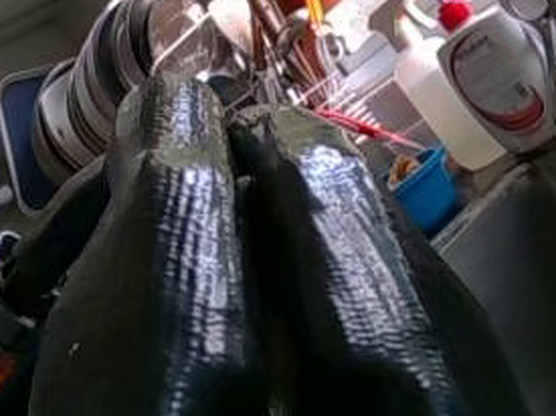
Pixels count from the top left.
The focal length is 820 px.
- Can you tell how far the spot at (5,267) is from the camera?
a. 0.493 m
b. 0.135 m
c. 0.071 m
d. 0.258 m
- d
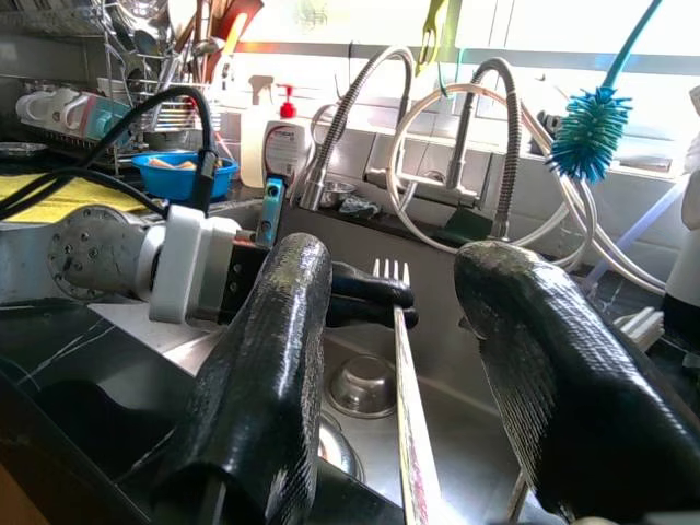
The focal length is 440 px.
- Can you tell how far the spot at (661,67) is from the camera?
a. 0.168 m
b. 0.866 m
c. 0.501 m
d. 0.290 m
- c
